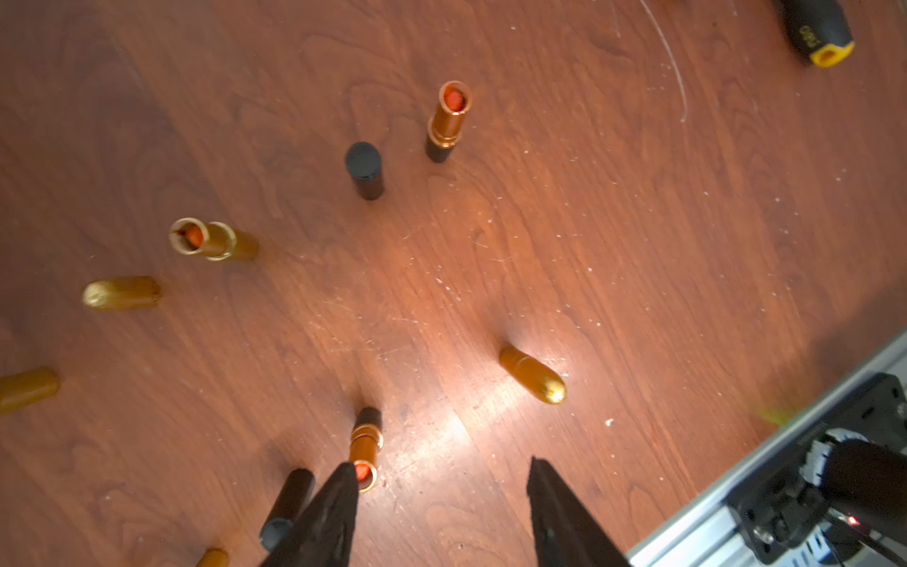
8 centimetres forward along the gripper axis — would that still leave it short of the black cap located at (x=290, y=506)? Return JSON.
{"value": false}
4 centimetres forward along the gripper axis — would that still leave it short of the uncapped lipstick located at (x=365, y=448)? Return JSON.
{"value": true}
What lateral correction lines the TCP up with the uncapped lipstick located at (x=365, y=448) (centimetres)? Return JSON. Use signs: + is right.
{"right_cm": -4.8}
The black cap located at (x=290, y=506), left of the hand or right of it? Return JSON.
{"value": "left"}
